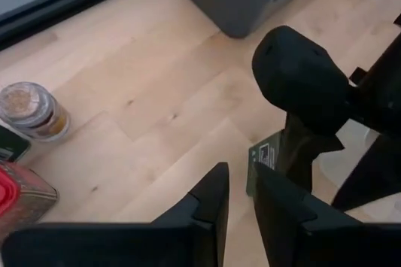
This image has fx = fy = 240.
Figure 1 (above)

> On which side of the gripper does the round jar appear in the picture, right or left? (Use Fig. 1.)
left
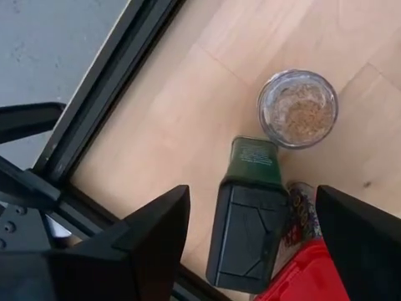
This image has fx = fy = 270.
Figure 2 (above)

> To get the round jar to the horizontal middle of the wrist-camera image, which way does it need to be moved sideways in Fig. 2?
left
